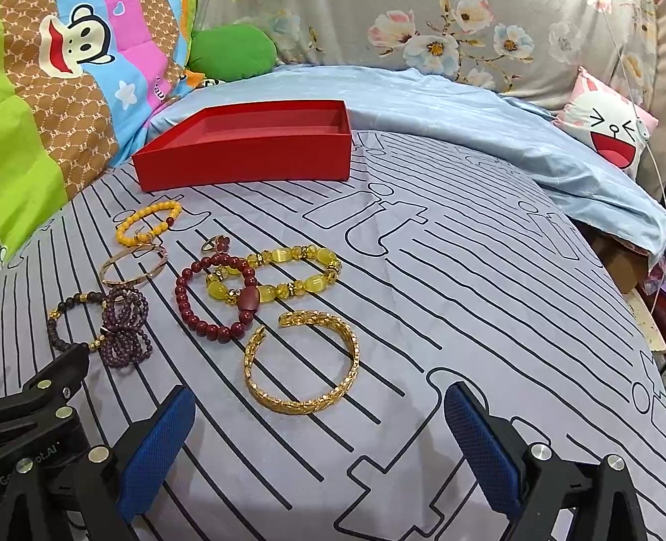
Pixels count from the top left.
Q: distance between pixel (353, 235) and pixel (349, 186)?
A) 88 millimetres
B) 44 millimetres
A) 88 millimetres

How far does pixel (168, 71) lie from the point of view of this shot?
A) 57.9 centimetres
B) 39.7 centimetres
A) 57.9 centimetres

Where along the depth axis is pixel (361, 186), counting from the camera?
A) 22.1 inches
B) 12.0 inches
B) 12.0 inches

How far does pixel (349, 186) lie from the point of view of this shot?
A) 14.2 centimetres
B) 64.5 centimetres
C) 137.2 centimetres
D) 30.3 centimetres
D) 30.3 centimetres

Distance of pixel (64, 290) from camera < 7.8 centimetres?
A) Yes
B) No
B) No

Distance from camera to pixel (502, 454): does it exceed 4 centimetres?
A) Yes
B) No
A) Yes

